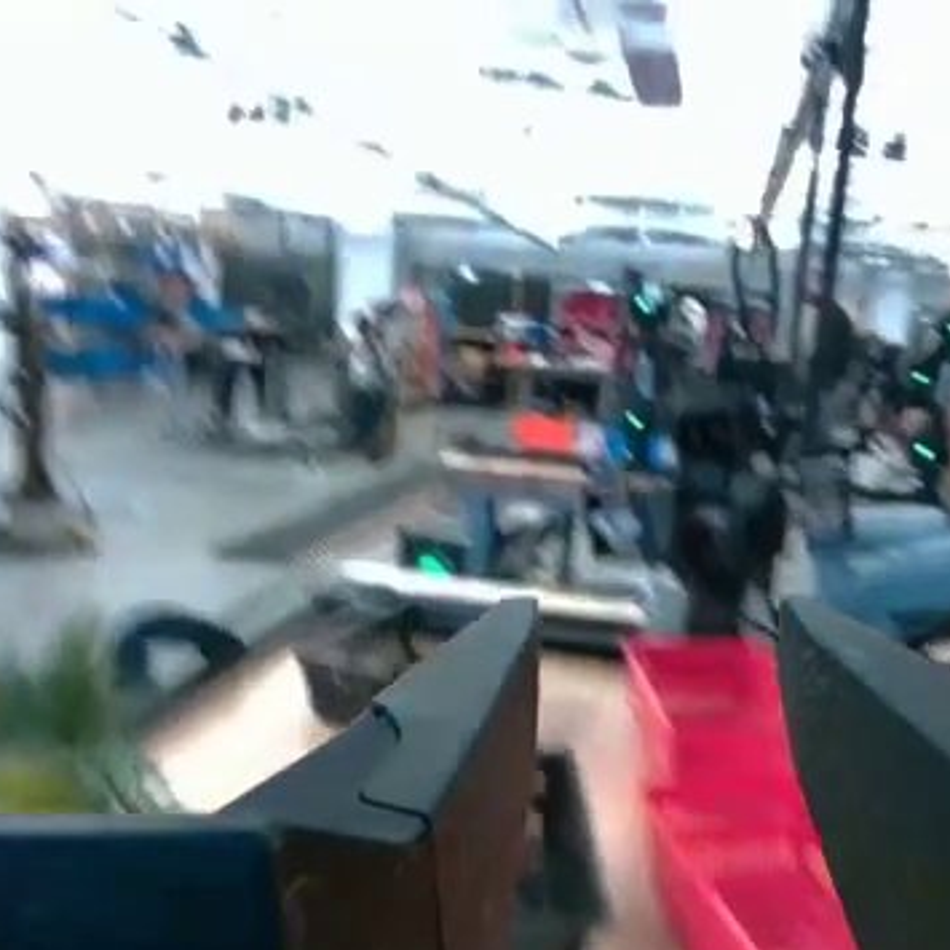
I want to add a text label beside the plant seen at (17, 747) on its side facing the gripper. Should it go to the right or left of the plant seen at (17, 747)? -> right
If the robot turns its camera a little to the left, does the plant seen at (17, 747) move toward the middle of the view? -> yes
